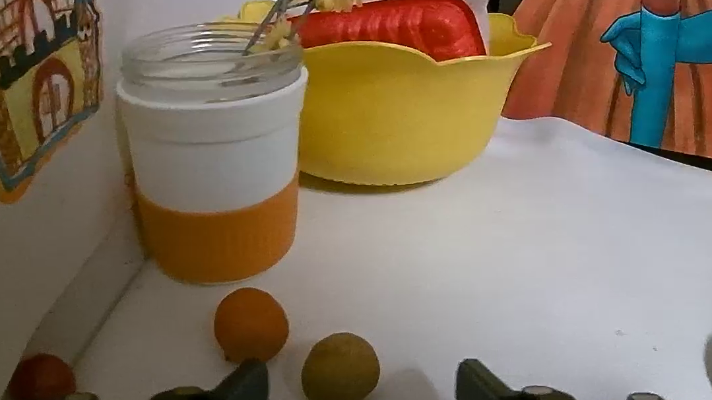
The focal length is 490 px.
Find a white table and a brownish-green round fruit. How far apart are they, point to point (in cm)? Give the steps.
White table: at (522, 241), depth ≈ 27.3 cm
Brownish-green round fruit: at (341, 370), depth ≈ 16.4 cm
Gap in the image plane ≈ 11.0 cm
Depth gap = 27.3 - 16.4 = 10.9 cm
Straight-line distance = sqrt(gap in the image plane^2 + depth gap^2) = sqrt(11.0^2 + 10.9^2) = 15.5 cm
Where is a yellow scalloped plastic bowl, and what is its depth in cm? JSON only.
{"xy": [397, 123], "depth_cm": 25.2}
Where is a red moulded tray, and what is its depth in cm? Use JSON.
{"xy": [404, 30], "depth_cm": 26.0}
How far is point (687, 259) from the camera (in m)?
0.27
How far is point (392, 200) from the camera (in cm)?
30.3
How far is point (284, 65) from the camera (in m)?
0.19
